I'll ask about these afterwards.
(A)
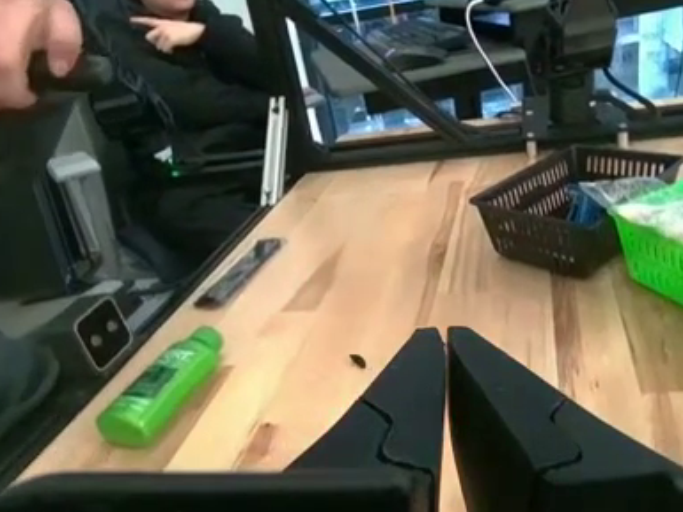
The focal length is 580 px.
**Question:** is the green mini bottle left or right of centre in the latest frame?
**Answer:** left

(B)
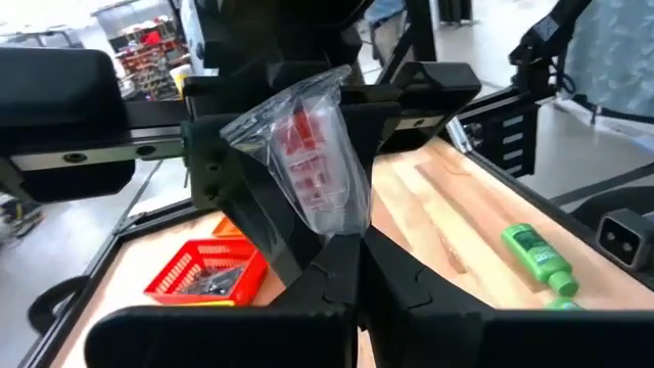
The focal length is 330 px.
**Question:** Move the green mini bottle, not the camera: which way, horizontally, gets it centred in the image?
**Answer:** left

